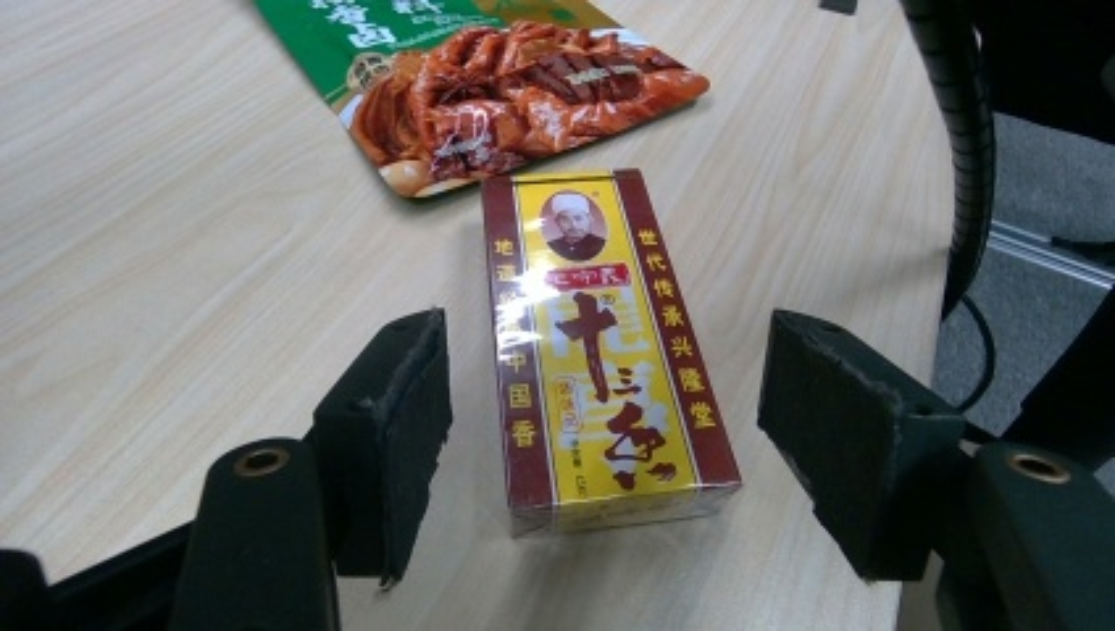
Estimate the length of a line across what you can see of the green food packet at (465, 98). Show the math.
Actual span ≈ 17.2 cm
Endpoints: (324, 98), (695, 98)
Span in pixels = 695 - 324 = 371 px
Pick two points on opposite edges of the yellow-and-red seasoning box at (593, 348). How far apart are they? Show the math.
Actual span ≈ 5.6 cm
Endpoints: (497, 357), (694, 339)
Span in pixels = sqrt((694 - 497)^2 + (357 - 339)^2) = 198 px
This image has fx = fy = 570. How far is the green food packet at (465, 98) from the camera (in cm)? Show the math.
Distance from the camera = focal length * actual span / span in pixels = 570 * 17.2 / 371 = 26.4 cm
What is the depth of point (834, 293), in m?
0.21
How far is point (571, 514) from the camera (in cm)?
14.0
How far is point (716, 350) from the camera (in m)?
0.19
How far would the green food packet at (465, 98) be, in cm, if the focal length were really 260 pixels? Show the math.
Distance from the camera = focal length * actual span / span in pixels = 260 * 17.2 / 371 = 12.1 cm
